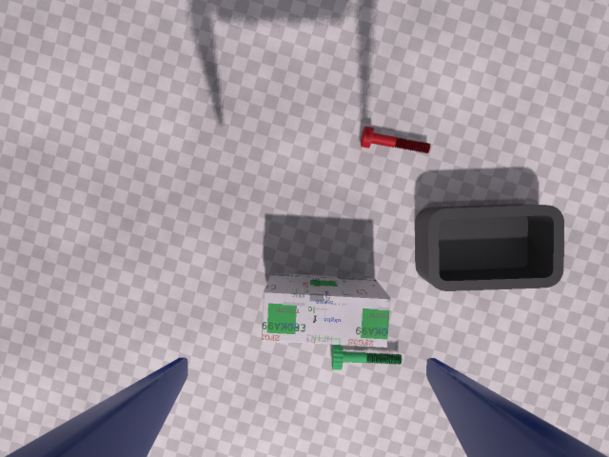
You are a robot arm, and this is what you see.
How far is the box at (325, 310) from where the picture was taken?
25.6 cm
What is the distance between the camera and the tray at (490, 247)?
31.0 cm
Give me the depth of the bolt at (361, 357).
30.7 cm
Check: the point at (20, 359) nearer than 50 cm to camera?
Yes
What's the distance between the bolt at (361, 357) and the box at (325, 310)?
7.5 cm
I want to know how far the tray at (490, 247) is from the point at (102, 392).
32.4 cm
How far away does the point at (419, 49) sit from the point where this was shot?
30.2 cm
